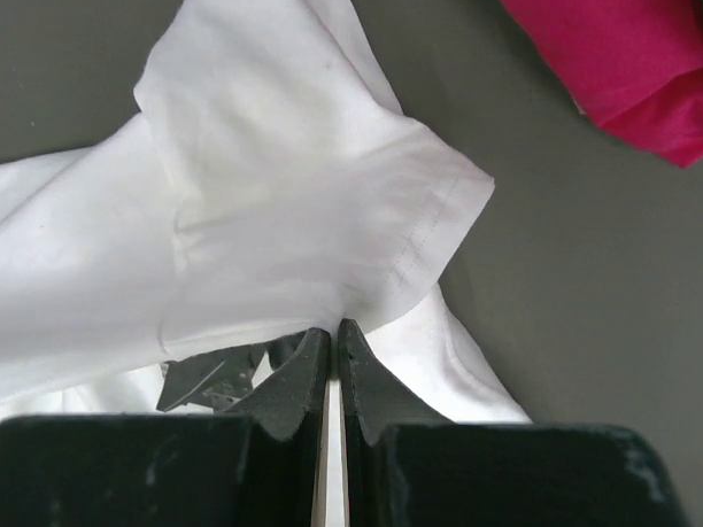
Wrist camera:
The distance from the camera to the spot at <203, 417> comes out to 3.4 cm.
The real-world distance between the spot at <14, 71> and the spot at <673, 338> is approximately 37.1 cm.
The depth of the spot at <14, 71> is 22.9 cm.
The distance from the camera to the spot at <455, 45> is 21.0 cm.
